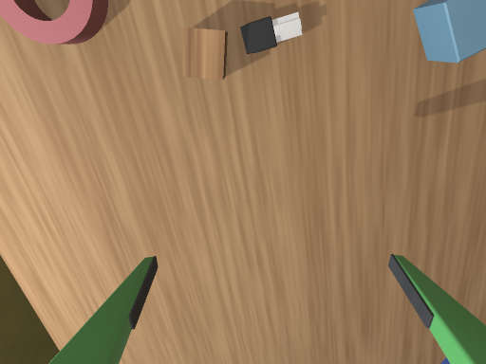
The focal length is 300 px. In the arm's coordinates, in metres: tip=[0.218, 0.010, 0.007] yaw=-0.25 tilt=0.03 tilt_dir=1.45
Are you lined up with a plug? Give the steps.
Plug: pixel (270, 32)
Spot straight below the gripper: (262, 174)
Gap right in the image ≈ 0.003 m
Gap up in the image ≈ 0.090 m
Image right, in the arm's axes = (cos(yaw), sin(yaw)) = (cos(-0.25), sin(-0.25)) = (0.969, -0.247)
Image up, in the arm's axes = (-sin(yaw), cos(yaw)) = (0.247, 0.969)
Move = gap right × image right + gap up × image up = 0.003 × (0.969, -0.247) + 0.090 × (0.247, 0.969) = (0.025, 0.086) m
Goal = tip + move = (0.218, 0.010) + (0.025, 0.086) = (0.243, 0.096) m
Distance to move = √(0.025² + 0.086²) = 0.090 m
Lined up (within 0.02 m)? 0.090 ≥ 0.02, so no
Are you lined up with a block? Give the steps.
Block: pixel (204, 53)
Spot straight below the gripper: (262, 174)
Gap right in the image ≈ -0.033 m
Gap up in the image ≈ 0.080 m
Image right, in the arm's axes = (cos(yaw), sin(yaw)) = (cos(-0.25), sin(-0.25)) = (0.969, -0.247)
Image up, in the arm's axes = (-sin(yaw), cos(yaw)) = (0.247, 0.969)
Move = gap right × image right + gap up × image up = -0.033 × (0.969, -0.247) + 0.080 × (0.247, 0.969) = (-0.012, 0.086) m
Goal = tip + move = (0.218, 0.010) + (-0.012, 0.086) = (0.206, 0.096) m
Distance to move = √((-0.012)² + 0.086²) = 0.087 m
Lined up (within 0.02 m)? 0.087 ≥ 0.02, so no
